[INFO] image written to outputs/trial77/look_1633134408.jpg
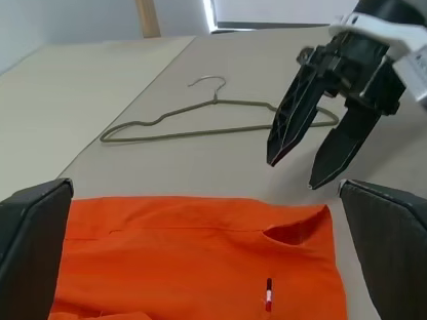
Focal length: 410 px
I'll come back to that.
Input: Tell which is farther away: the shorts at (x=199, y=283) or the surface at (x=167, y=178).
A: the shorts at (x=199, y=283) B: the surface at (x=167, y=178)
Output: B
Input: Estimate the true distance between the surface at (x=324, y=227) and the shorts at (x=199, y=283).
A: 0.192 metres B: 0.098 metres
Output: B
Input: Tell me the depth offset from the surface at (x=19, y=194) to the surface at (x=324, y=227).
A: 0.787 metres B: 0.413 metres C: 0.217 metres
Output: C
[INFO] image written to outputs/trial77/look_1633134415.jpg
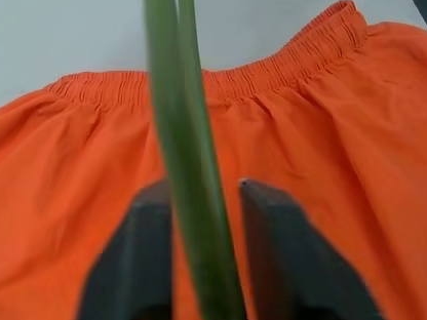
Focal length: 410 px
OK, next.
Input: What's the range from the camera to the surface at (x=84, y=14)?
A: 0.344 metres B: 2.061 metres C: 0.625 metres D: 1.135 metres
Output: A
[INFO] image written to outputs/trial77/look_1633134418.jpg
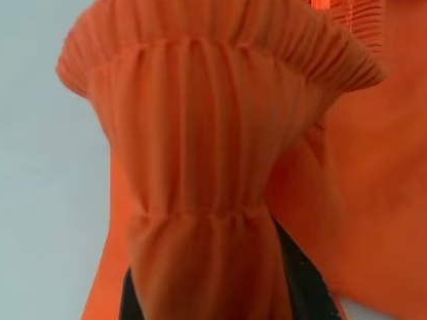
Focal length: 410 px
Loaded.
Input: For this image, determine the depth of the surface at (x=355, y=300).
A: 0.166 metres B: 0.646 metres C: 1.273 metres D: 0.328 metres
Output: A
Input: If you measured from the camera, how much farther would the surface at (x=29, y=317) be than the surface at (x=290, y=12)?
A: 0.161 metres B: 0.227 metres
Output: A
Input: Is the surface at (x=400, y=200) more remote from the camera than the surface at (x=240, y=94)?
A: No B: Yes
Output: B
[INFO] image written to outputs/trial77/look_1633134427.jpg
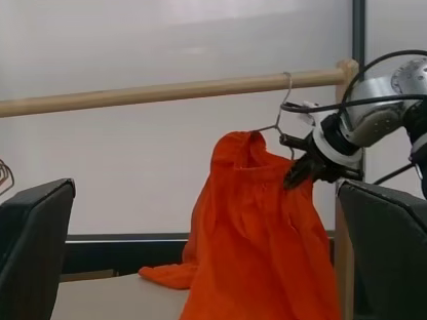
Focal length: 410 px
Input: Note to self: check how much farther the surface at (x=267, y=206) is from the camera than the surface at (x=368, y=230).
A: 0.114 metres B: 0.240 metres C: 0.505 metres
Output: C
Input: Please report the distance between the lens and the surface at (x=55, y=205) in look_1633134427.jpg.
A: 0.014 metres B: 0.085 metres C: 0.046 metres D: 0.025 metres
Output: B
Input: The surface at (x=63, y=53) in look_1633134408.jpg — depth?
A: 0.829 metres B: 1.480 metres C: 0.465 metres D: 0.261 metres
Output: A
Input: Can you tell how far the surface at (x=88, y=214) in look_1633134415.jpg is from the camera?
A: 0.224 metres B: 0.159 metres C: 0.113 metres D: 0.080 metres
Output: A
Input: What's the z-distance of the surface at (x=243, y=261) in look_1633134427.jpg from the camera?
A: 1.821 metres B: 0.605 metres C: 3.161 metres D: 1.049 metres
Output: B
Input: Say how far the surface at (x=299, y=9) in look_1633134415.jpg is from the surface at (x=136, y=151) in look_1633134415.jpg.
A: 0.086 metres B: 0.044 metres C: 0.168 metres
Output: C
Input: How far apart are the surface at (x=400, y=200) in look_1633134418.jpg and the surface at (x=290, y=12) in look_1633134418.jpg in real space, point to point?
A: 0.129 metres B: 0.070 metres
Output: A
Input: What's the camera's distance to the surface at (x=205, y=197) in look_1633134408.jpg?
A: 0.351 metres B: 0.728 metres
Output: A
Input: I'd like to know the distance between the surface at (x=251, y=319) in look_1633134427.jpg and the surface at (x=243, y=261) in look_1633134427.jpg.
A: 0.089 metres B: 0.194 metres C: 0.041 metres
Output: A
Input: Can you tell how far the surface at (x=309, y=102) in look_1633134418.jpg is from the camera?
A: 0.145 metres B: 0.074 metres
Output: B
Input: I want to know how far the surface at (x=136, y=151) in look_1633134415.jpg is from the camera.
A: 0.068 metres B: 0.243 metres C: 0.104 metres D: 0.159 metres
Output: B
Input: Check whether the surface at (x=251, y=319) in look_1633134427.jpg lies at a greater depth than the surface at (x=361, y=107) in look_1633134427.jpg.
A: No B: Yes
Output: B
